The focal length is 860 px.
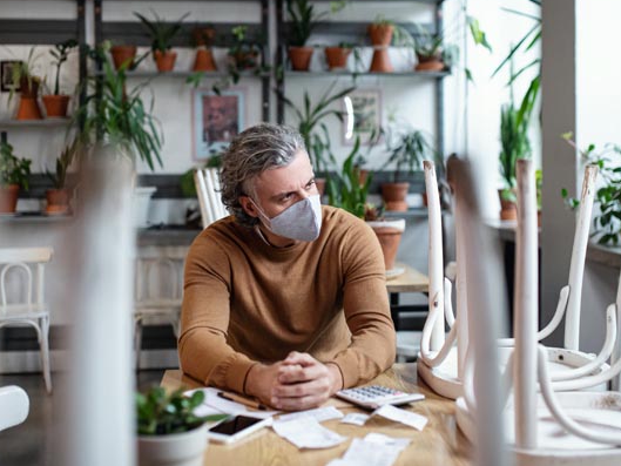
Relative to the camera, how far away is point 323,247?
2.07m

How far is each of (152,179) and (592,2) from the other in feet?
9.10

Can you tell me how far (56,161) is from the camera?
16.3 ft

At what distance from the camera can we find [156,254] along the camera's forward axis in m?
5.08

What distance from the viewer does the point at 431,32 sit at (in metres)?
5.23

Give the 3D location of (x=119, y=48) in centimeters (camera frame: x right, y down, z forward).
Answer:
(-109, -105, 493)

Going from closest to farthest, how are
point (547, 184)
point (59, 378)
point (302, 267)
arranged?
point (59, 378)
point (302, 267)
point (547, 184)

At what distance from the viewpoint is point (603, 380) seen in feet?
4.28

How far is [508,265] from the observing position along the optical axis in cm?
462

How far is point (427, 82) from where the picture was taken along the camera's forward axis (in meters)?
5.26

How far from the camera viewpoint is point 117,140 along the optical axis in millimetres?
4690

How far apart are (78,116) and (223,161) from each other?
284 centimetres

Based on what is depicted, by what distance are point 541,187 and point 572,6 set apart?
801 millimetres

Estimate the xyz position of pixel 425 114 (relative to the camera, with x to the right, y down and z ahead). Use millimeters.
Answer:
(704, -725, 5270)

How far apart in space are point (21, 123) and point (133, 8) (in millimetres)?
930

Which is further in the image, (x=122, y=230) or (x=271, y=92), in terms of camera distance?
(x=271, y=92)

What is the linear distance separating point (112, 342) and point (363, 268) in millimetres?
1453

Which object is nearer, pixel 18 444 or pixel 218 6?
pixel 18 444

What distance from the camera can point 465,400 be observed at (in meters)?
1.24

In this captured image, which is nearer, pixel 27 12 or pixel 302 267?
pixel 302 267

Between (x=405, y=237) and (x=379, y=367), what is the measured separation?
142 inches

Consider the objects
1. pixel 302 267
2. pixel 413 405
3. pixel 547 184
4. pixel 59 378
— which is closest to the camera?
pixel 59 378

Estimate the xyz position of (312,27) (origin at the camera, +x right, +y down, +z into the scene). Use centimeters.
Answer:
(1, -121, 508)
